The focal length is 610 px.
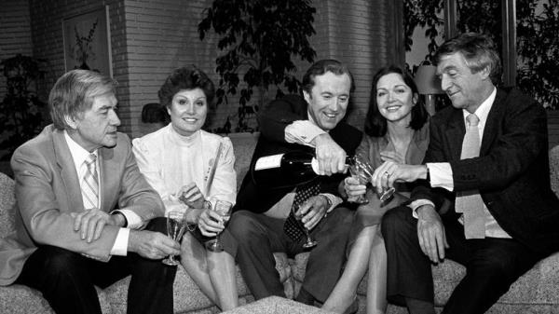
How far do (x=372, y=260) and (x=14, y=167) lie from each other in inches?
55.3

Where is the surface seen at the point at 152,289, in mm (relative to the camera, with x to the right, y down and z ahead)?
(-475, 494, 2283)

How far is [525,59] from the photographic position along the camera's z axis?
21.8 ft

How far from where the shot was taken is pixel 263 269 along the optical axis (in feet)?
8.14

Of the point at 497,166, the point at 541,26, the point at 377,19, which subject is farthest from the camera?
the point at 377,19

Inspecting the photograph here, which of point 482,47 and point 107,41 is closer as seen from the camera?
point 482,47

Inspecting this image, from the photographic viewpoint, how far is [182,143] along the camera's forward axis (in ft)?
9.27

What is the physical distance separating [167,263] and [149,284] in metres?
0.18

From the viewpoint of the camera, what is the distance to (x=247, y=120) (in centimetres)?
780

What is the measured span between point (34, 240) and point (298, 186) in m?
1.10

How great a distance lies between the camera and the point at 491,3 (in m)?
6.79

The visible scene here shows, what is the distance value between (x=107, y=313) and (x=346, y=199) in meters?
1.13

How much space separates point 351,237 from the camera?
101 inches

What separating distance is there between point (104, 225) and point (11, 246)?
1.34 ft

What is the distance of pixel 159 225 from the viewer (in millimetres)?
2393

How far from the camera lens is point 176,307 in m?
2.49

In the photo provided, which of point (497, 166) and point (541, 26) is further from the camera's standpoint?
point (541, 26)

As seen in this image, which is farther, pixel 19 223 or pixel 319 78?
pixel 319 78

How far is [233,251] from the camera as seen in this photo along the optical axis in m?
2.52

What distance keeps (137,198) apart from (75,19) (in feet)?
19.1

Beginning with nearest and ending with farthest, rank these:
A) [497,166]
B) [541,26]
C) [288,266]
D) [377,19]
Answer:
[497,166] → [288,266] → [541,26] → [377,19]

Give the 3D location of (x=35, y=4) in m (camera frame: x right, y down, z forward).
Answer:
(-3.32, -2.08, 8.33)

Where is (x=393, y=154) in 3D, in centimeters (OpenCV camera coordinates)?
(51, -1, 275)
